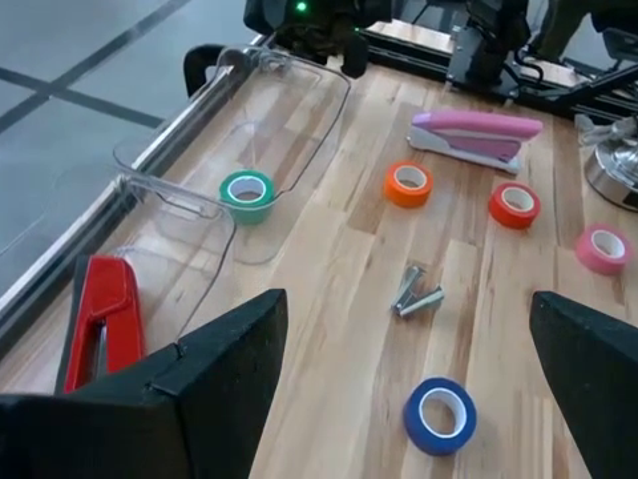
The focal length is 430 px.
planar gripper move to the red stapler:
Left 9 inches, down 6 inches
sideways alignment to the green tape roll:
Left 6 inches
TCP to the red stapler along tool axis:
8 inches
